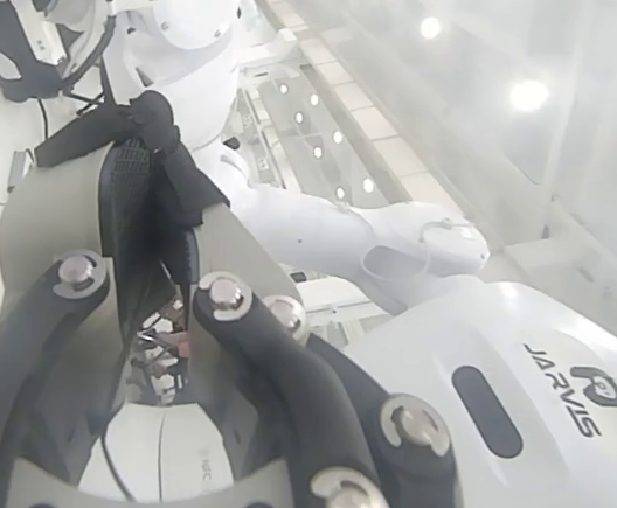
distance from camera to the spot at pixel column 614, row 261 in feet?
approximately 15.7ft
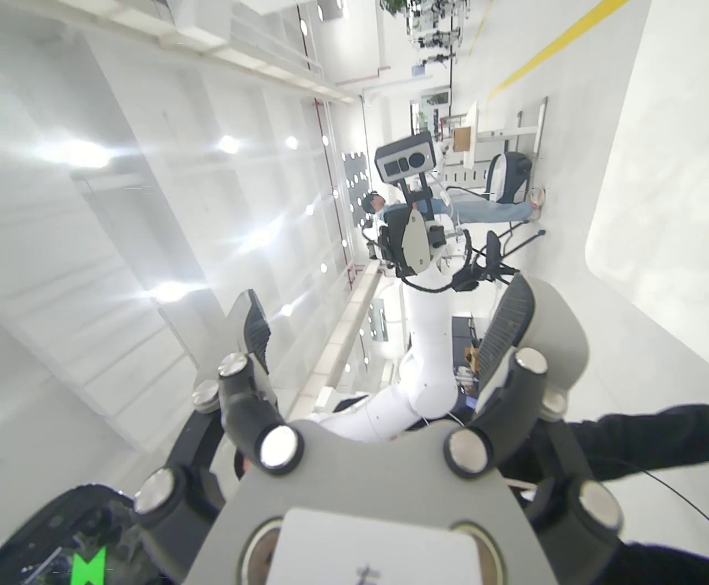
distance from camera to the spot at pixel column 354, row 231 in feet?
approximately 23.3ft
